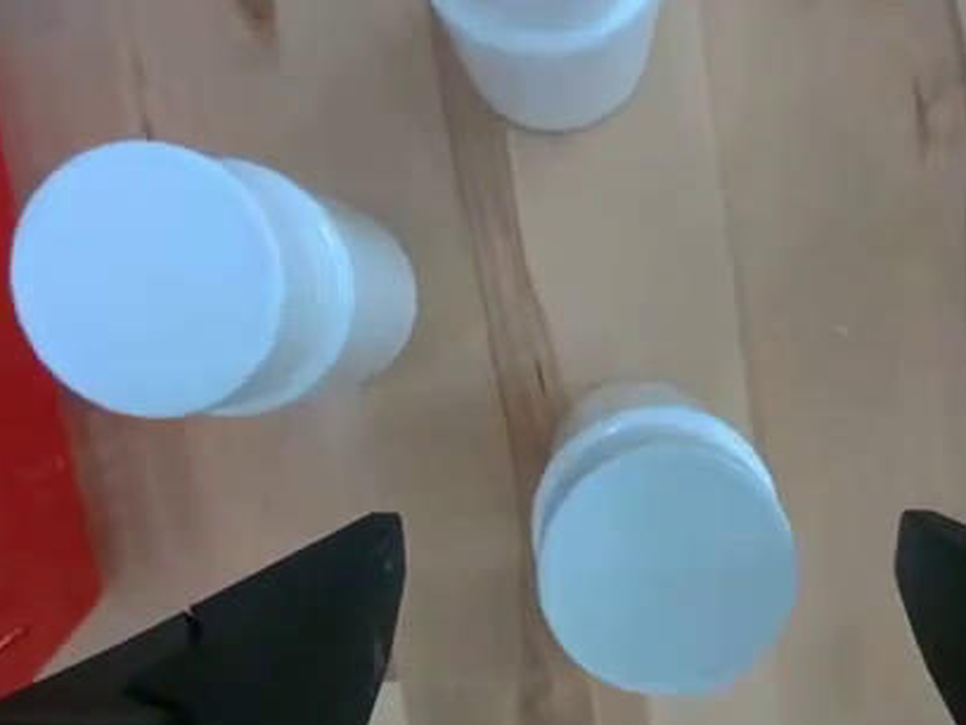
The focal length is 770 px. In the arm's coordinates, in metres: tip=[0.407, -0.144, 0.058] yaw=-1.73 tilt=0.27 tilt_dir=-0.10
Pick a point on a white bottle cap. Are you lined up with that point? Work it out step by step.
White bottle cap: at (664, 565)
Where the gripper would land: (671, 551)
Offset right in the image ≈ -0.001 m
Offset up in the image ≈ -0.001 m
Image right, in the arm's axes = (cos(yaw), sin(yaw)) = (cos(-1.73), sin(-1.73)) = (-0.159, -0.987)
Image up, in the arm's axes = (-sin(yaw), cos(yaw)) = (0.987, -0.159)
Move = offset right × image right + offset up × image up = -0.001 × (-0.159, -0.987) + (-0.001) × (0.987, -0.159) = (-0.001, 0.001) m
New position = tip + move = (0.407, -0.144) + (-0.001, 0.001) = (0.406, -0.143) m
Distance to move = √((-0.001)² + 0.001²) = 0.001 m
Lined up (within 0.02 m)? 0.001 < 0.02, so yes
